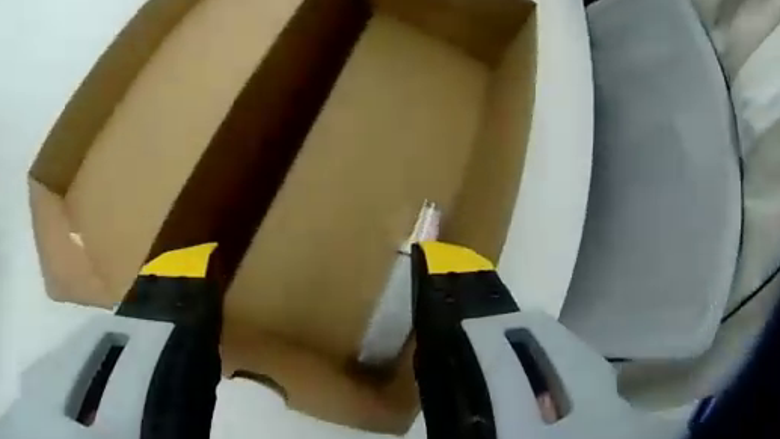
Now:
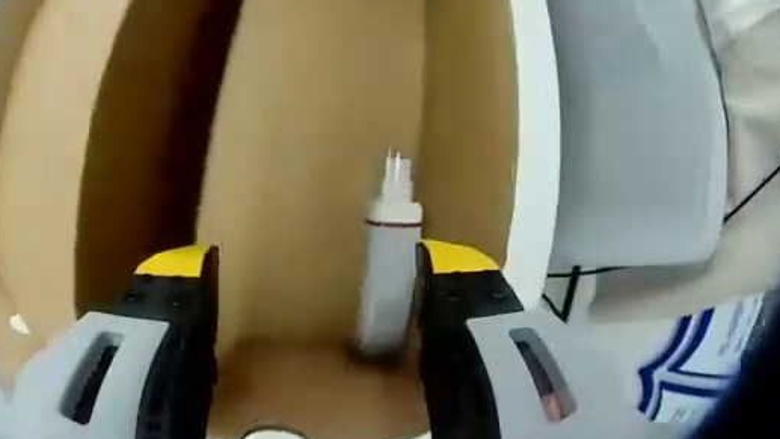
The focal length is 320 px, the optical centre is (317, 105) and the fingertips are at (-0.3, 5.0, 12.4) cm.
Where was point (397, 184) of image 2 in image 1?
[426, 227]
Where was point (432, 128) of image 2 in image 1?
[465, 192]
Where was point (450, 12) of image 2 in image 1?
[496, 104]
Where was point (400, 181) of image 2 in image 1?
[429, 225]
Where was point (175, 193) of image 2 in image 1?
[242, 203]
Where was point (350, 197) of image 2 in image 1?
[387, 229]
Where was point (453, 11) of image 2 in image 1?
[498, 103]
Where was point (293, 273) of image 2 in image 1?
[325, 283]
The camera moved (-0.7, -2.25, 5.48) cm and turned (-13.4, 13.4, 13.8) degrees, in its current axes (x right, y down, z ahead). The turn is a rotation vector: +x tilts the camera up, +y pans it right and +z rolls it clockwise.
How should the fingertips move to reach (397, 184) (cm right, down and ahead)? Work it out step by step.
Match in image 1: (426, 227)
Lens distortion: too large to triangulate
Depth ~ 16.0 cm
Right of the camera ~ 4.2 cm
Down from the camera ~ 4.1 cm
From the fingertips = (right, down, depth) - fingertips = (4.2, 4.1, 16.0) - (-0.3, 5.0, 12.4) = (4.5, -0.9, 3.6) cm
If I closed now, would that point be between the fingertips? no
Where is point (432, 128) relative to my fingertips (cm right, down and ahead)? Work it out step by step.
Match in image 1: (465, 192)
Lens distortion: too large to triangulate
Depth ~ 17.8 cm
Right of the camera ~ 6.7 cm
Down from the camera ~ 1.3 cm
From the fingertips = (right, down, depth) - fingertips = (6.7, 1.3, 17.8) - (-0.3, 5.0, 12.4) = (7.0, -3.7, 5.4) cm
If I closed now, would that point be between the fingertips? no
